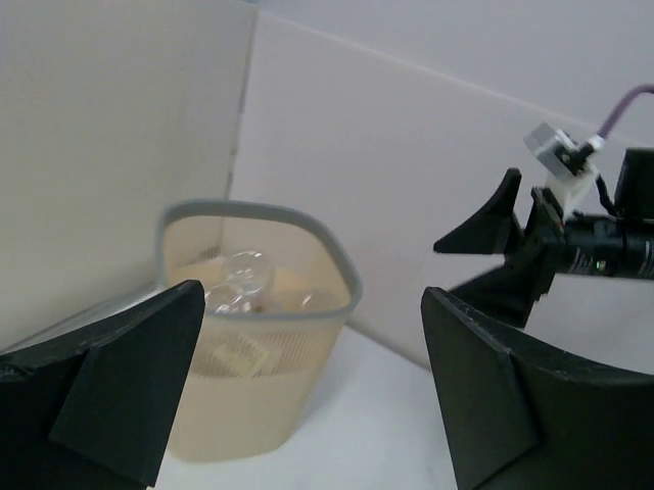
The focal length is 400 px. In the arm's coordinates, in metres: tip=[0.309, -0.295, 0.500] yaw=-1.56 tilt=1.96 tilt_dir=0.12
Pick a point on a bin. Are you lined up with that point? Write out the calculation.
Bin: pixel (235, 398)
Going straight down, the gripper lands: below the image
Gap right in the image ≈ -0.022 m
Gap up in the image ≈ 0.215 m
Image right, in the arm's axes = (cos(yaw), sin(yaw)) = (cos(-1.56), sin(-1.56)) = (0.011, -1.000)
Image up, in the arm's axes = (-sin(yaw), cos(yaw)) = (1.000, 0.011)
Move = gap right · image right + gap up · image up = -0.022 · (0.011, -1.000) + 0.215 · (1.000, 0.011) = (0.215, 0.024) m
New position = tip + move = (0.309, -0.295) + (0.215, 0.024) = (0.524, -0.271) m
Length of the move = √(0.215² + 0.024²) = 0.216 m
Lined up (within 0.02 m)? 0.216 ≥ 0.02, so no
